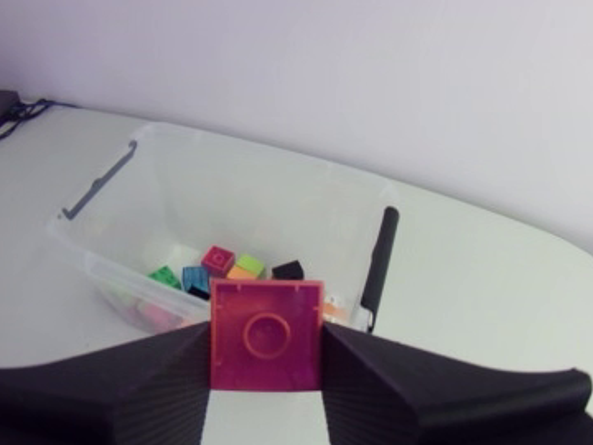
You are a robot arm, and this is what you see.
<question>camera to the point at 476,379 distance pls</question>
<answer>~51 millimetres.</answer>
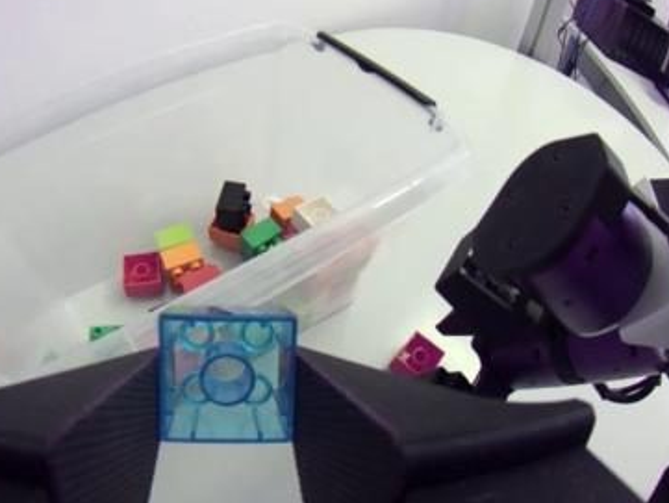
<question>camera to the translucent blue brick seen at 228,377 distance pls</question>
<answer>~93 millimetres.</answer>
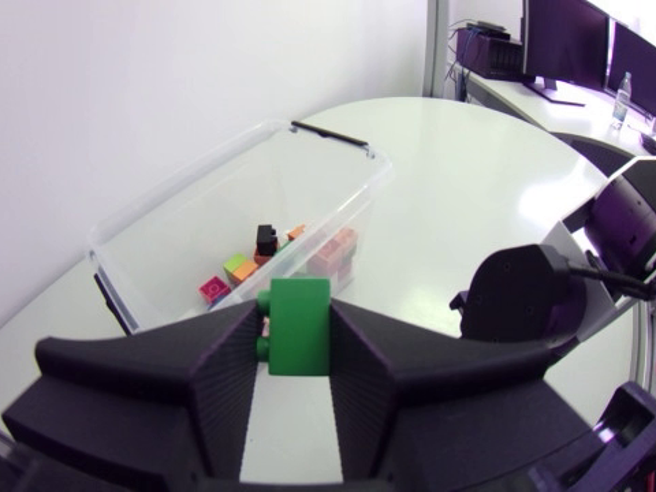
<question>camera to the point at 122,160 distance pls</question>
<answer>~451 millimetres.</answer>
